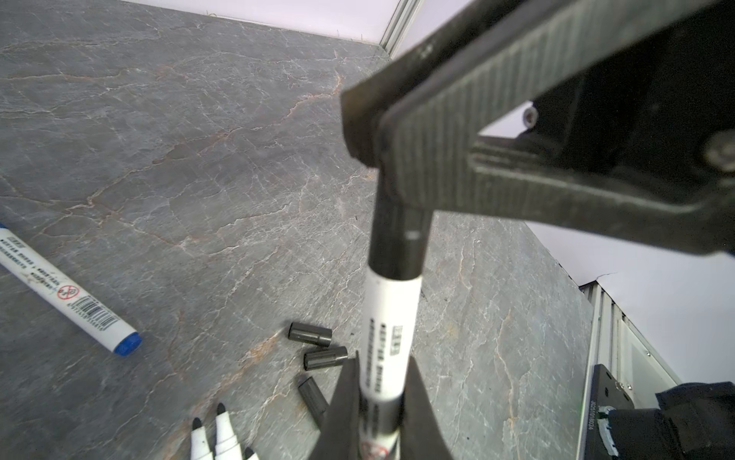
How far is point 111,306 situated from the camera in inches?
6.73

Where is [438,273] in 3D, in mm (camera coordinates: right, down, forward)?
(86, 57, 337)

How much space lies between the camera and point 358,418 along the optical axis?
0.072 meters

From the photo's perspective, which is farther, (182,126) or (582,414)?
(582,414)

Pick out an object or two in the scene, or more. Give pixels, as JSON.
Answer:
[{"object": "black cap", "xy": [397, 242]}, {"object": "white pen", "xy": [391, 318]}]

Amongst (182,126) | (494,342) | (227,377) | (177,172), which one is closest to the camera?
(227,377)

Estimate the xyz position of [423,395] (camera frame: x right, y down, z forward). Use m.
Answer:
(0.015, 0.045, 0.074)

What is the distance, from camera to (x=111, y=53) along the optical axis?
0.862 ft

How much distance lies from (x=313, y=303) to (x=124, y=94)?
0.857 ft

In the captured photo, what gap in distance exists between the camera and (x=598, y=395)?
36.0 cm

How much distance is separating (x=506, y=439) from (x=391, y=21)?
776mm

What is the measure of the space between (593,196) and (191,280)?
240 mm

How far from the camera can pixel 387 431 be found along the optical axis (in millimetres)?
71

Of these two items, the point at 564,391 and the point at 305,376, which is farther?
the point at 564,391

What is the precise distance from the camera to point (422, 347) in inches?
10.64

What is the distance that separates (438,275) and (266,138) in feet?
0.863

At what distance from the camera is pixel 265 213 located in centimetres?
25.8

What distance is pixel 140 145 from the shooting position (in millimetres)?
232
